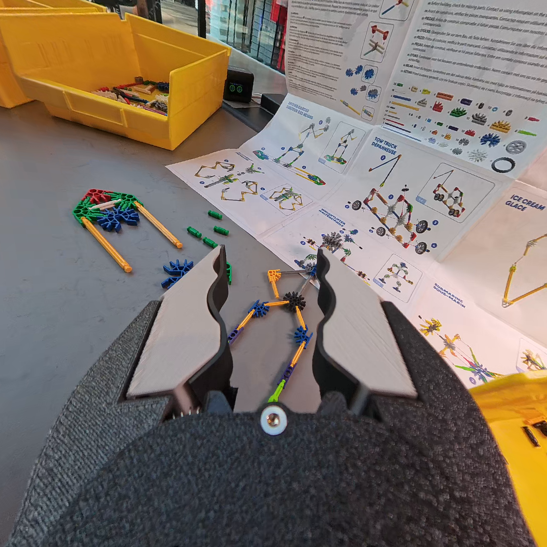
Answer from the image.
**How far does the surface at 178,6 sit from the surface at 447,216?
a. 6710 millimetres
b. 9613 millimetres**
a

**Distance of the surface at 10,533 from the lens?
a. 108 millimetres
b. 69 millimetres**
a

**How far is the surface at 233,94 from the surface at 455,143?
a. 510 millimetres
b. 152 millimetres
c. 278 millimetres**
a

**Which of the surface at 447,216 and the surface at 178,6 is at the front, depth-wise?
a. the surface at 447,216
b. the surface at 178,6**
a

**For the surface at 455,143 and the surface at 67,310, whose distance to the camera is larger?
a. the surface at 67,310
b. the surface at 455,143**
b

